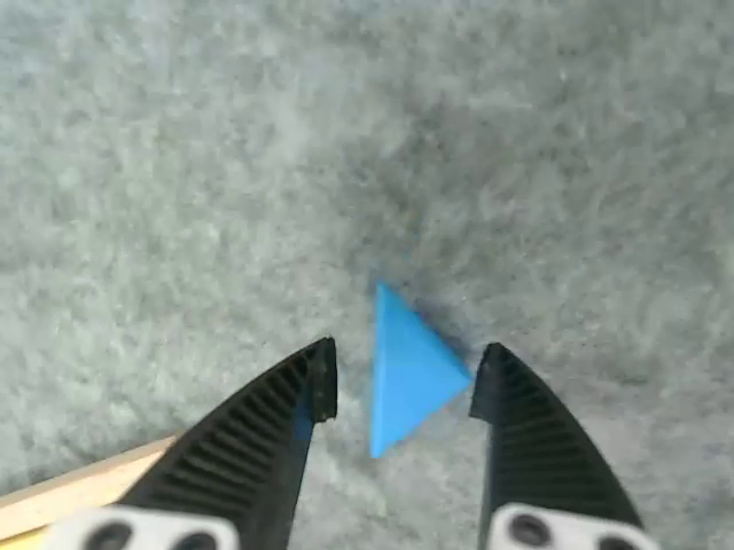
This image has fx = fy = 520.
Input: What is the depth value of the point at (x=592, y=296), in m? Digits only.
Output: 0.13
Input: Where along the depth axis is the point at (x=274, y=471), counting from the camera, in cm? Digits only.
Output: 9
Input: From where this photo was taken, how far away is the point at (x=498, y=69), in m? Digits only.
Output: 0.12
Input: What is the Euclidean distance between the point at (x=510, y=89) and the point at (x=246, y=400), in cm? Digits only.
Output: 9
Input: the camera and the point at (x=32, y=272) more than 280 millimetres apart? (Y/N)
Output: N
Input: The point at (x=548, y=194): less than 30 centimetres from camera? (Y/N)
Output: Y
